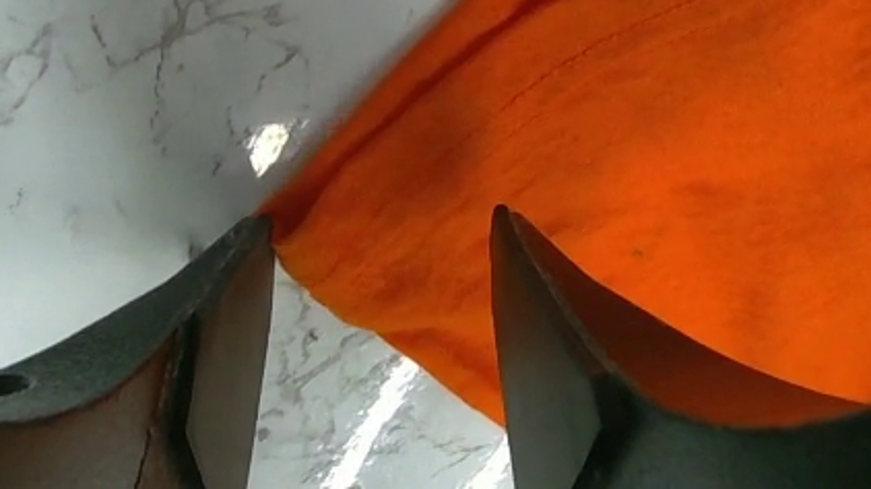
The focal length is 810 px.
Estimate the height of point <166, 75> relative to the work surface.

Its height is 0.0 centimeters.

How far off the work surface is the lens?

It's 12.2 centimeters up.

